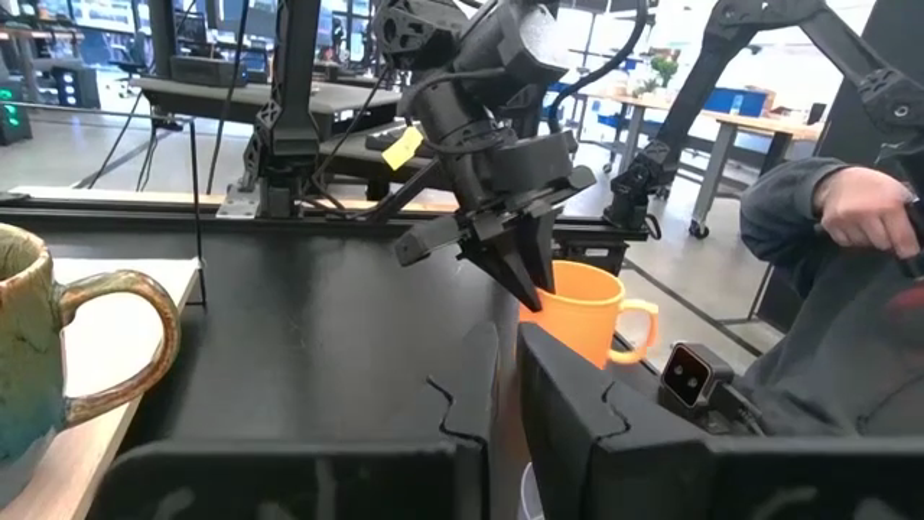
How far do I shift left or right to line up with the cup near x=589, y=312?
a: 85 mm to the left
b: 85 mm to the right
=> b
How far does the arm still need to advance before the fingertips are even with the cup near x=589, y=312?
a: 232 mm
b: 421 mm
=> a
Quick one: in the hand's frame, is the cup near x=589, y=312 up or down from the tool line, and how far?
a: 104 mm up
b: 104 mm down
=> b
